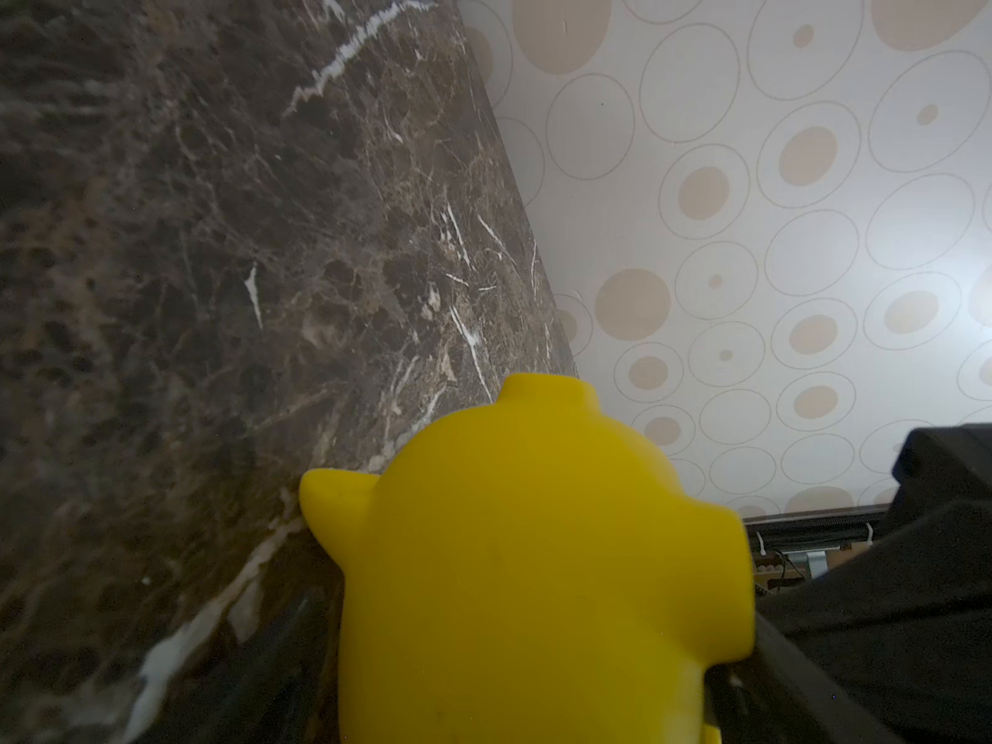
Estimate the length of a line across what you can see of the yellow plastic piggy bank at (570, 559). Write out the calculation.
Actual size ~ 9.3 cm
Opposite edges: (335, 559), (750, 559)
Size in the image = 750 - 335 = 415 px
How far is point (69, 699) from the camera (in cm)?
6.8
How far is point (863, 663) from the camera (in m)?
0.084
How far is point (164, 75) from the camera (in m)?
0.107
